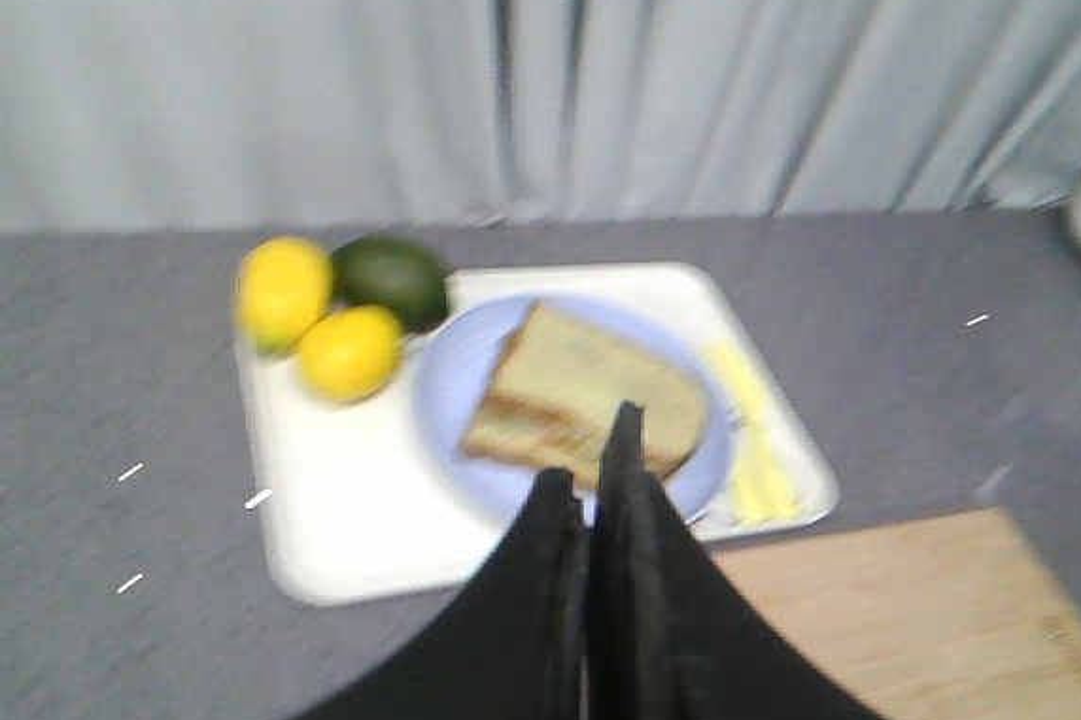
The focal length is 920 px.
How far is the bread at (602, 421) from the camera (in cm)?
60.6
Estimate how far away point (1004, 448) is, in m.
0.772
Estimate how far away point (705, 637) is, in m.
0.079
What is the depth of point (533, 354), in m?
0.628
